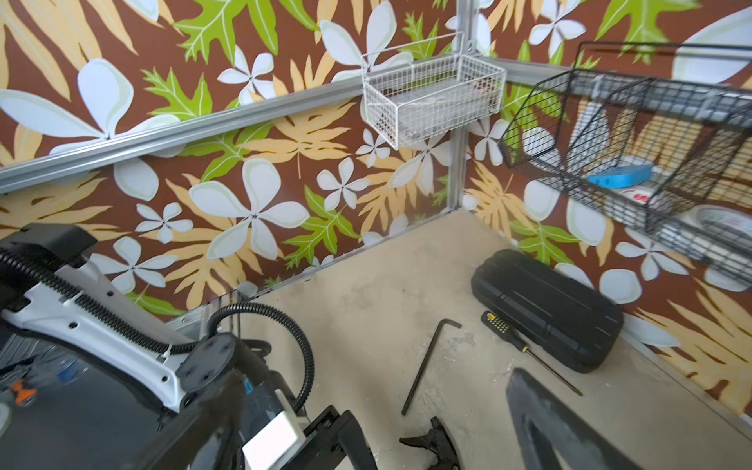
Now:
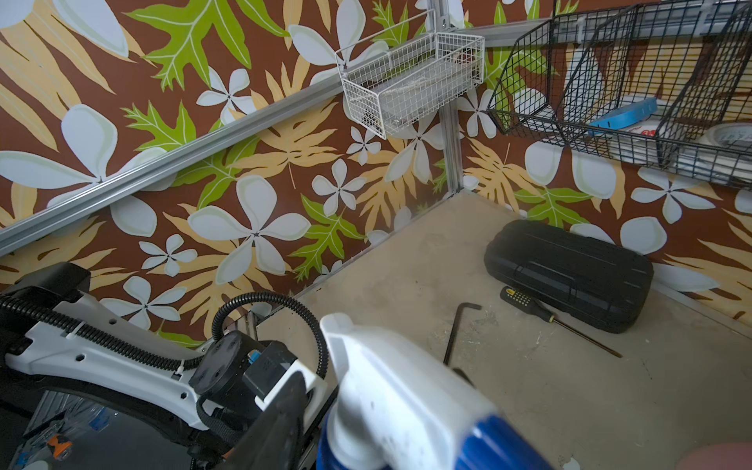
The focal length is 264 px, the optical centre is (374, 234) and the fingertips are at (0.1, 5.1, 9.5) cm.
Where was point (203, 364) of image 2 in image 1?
[191, 358]
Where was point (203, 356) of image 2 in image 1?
[191, 346]
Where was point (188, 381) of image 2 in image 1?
[175, 370]
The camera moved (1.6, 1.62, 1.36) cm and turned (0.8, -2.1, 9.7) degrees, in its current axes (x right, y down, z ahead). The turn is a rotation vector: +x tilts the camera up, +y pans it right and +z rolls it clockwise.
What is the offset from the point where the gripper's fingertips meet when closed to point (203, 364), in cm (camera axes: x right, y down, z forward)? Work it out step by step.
Same point in image 1: (191, 358)
Lens distortion: small
Without the rotation = (191, 358) rotated by (-0.8, 2.1, -9.7) degrees = (227, 388)
Disparity in x = 227 - 203 = 24 px
Pixels from centre = 227 - 374 = -147 px
Depth = (focal length * move right - pixels from centre * move ahead) / disparity = (264 * 1.6 - (-147) * 1.36) / 24 = (422.4 - (-199.92)) / 24 = 622.32 / 24 = 25.9 cm
Right of the camera: about -16.9 cm
Down from the camera: about 11.9 cm
From the fingertips = (right, down, depth) - fingertips = (-16.9, 11.9, 25.9) - (0.1, 5.1, 9.5) = (-17.0, 6.8, 16.4) cm
Is that point where the fingertips would close? no
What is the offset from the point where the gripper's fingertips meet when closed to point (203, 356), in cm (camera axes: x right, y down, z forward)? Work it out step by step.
Same point in image 1: (191, 346)
Lens distortion: small
Without the rotation = (191, 346) rotated by (-0.8, 2.1, -9.7) degrees = (225, 376)
Disparity in x = 225 - 203 = 22 px
Pixels from centre = 225 - 374 = -149 px
Depth = (focal length * move right - pixels from centre * move ahead) / disparity = (264 * 1.6 - (-149) * 1.36) / 22 = (422.4 - (-202.64)) / 22 = 625.04 / 22 = 28.4 cm
Right of the camera: about -18.4 cm
Down from the camera: about 12.2 cm
From the fingertips = (right, down, depth) - fingertips = (-18.4, 12.2, 28.4) - (0.1, 5.1, 9.5) = (-18.5, 7.1, 18.9) cm
Is that point where the fingertips would close? no
